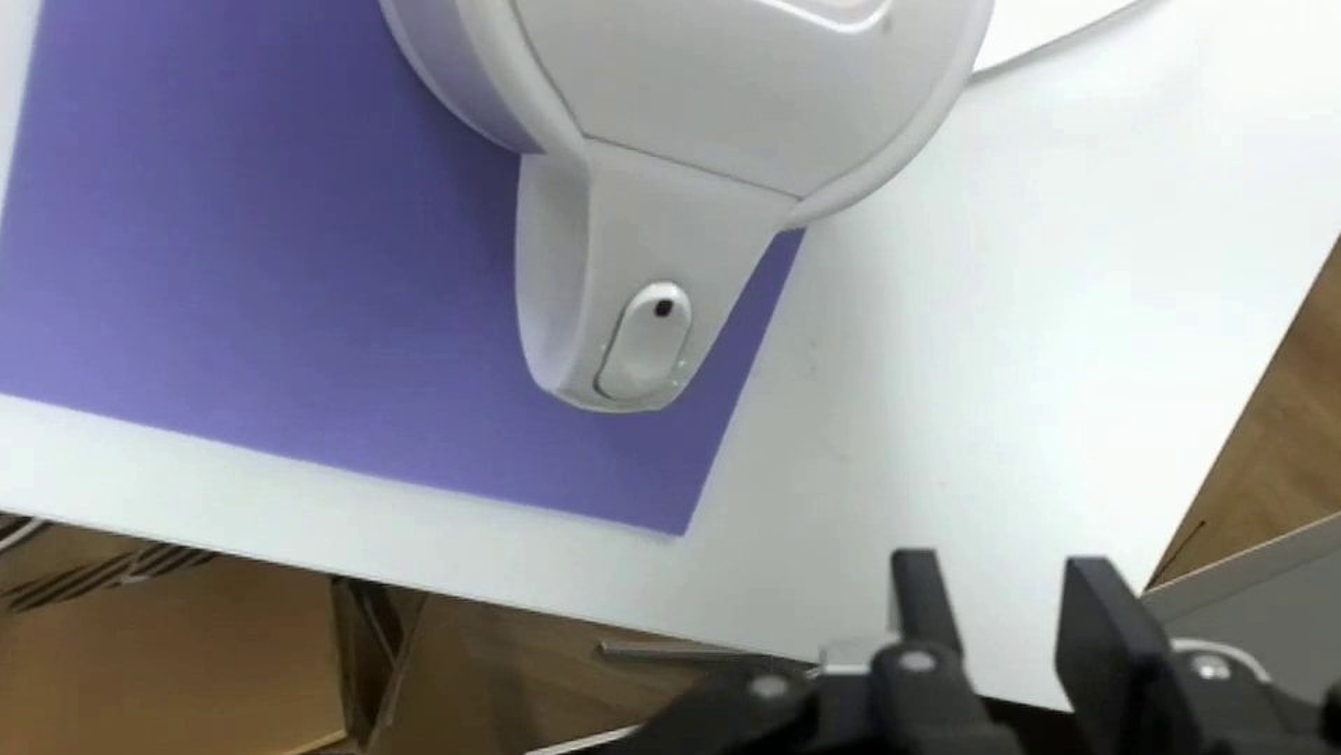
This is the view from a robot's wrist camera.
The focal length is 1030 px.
Tell me how far into the scene the cardboard box at (111, 698) sits, measured from the camera. 29.2 inches.
Tell me how far into the scene the oval white switch sits, measured from the camera. 9.4 inches.
width of the oval white switch? 0.6 inches.
How far is the oval white switch at (658, 313) located from the cardboard box at (111, 698)? 28.1 inches.
